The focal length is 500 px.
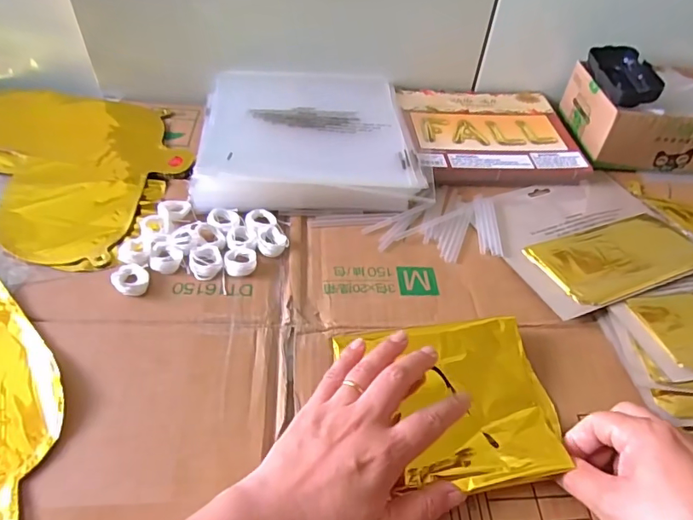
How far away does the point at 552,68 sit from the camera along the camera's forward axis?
662 mm

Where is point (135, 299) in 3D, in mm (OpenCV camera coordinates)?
(-168, 32, 401)

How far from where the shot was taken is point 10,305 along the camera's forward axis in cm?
38.8

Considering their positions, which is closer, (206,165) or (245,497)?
(245,497)

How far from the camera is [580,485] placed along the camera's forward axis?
290mm

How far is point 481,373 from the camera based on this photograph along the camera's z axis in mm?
361

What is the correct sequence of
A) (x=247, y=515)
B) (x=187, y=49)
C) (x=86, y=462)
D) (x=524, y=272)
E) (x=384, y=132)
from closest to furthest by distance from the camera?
(x=247, y=515), (x=86, y=462), (x=524, y=272), (x=384, y=132), (x=187, y=49)

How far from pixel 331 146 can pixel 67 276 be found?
0.27 meters

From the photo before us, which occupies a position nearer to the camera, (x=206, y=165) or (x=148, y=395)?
(x=148, y=395)

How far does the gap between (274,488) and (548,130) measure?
0.51 metres

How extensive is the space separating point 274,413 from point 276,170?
0.764 feet

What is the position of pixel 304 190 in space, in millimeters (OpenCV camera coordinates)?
(-40, -66, 476)

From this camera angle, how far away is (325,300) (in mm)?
411

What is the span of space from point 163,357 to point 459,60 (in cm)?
59.7

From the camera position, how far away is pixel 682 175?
0.57m

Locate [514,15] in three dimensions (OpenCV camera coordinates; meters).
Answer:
(0.230, -0.334, 0.678)

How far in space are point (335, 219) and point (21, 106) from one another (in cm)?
54.0

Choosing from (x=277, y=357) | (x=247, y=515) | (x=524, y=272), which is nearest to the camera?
(x=247, y=515)

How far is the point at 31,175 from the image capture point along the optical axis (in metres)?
0.50

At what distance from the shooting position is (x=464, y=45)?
727mm

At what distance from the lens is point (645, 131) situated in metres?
0.52

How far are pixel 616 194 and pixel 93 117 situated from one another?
0.74m

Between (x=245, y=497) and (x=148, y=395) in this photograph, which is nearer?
(x=245, y=497)
